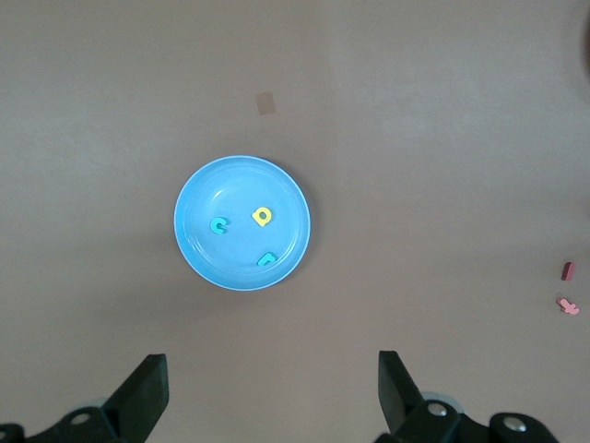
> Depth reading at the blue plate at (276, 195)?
It's about 0.525 m away.
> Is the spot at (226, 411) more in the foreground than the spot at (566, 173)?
no
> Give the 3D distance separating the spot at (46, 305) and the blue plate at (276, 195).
Somewhere around 0.413 m.
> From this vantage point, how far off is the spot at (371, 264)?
Roughly 0.545 m.
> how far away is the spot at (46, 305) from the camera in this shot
Looks like 0.569 m.
